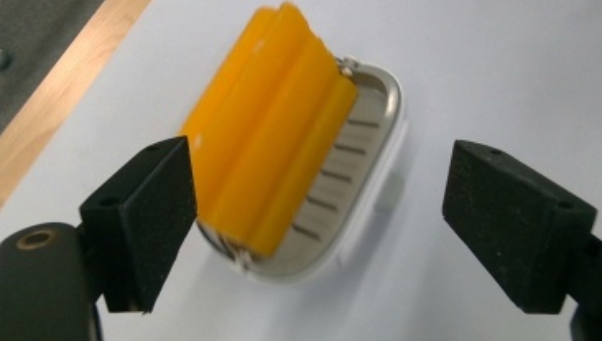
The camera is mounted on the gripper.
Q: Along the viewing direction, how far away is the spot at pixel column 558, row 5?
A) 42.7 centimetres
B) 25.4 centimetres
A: B)
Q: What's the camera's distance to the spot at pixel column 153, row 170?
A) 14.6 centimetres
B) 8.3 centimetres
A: B)
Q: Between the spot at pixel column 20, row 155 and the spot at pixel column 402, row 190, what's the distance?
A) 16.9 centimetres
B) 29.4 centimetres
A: B)
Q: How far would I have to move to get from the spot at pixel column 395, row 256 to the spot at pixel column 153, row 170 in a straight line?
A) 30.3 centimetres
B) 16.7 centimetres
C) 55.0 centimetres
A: B)
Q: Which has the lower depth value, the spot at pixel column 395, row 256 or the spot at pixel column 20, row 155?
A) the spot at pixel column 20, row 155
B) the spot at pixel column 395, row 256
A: B)
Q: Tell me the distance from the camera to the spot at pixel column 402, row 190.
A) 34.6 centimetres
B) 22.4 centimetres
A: B)
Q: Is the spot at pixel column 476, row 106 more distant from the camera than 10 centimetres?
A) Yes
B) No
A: A)
